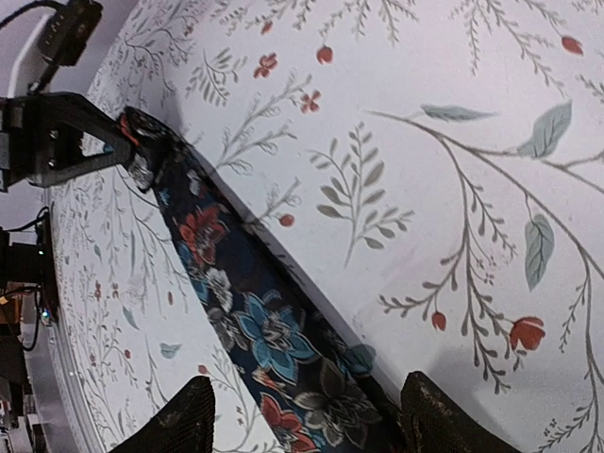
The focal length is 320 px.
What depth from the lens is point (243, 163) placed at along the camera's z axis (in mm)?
161

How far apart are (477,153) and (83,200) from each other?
38.9 cm

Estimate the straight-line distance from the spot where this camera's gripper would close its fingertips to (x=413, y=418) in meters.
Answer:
0.035

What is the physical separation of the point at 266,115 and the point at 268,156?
0.076 ft

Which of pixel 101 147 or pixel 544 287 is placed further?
pixel 101 147

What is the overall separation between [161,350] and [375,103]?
0.189m

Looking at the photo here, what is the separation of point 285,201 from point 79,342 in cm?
32.1

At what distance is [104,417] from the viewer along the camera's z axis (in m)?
0.240

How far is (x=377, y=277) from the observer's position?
113mm

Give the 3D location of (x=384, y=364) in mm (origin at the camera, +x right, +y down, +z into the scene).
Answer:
(29, 51, 106)

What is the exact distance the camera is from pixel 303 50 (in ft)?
0.490

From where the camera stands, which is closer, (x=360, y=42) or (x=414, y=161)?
(x=414, y=161)

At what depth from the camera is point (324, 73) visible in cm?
14.0

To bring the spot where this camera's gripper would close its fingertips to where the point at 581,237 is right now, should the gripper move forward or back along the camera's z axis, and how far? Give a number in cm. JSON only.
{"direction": "back", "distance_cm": 1.9}

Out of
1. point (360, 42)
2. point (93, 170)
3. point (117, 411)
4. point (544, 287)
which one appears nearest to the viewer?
point (544, 287)

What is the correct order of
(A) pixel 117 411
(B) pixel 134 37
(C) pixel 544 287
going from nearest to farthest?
(C) pixel 544 287, (A) pixel 117 411, (B) pixel 134 37

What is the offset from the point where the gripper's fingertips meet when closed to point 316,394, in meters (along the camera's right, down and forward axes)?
(0.004, 0.010, 0.014)

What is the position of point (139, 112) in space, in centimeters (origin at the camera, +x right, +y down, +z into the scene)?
(-11.5, -7.8, 19.7)

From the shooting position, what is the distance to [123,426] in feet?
0.706

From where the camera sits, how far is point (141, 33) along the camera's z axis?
0.309m

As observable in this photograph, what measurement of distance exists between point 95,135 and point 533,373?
268 millimetres

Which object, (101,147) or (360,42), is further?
(101,147)

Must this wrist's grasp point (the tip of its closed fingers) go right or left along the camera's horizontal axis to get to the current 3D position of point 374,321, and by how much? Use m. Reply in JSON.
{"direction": "right", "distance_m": 0.024}

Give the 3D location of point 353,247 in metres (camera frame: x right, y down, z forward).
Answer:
(0.019, 0.009, 0.120)

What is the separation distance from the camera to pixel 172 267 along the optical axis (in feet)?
0.610

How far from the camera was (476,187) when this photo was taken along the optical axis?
0.097m

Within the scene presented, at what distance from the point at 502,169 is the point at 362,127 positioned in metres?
0.057
